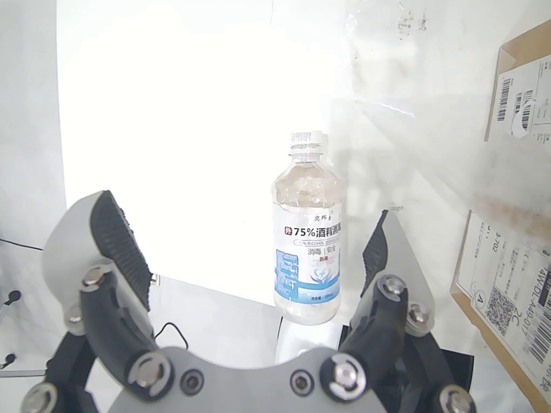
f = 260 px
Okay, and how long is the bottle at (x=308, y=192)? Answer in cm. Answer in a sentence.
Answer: End to end, the bottle at (x=308, y=192) spans about 17.4 centimetres.
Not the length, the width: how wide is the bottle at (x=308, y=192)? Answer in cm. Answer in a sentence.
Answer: To grasp the bottle at (x=308, y=192), the gripper must open about 6.1 centimetres.
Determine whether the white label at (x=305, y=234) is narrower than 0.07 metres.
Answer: Yes.
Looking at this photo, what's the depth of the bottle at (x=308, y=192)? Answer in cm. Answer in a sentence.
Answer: From the lens, the bottle at (x=308, y=192) is about 21.9 centimetres away.
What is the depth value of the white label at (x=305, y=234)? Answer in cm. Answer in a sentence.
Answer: Measured from the camera, the white label at (x=305, y=234) is 22.1 centimetres away.
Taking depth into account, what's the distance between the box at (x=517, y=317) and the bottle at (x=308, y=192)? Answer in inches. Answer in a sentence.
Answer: The box at (x=517, y=317) and the bottle at (x=308, y=192) sit about 6.6 inches from each other.
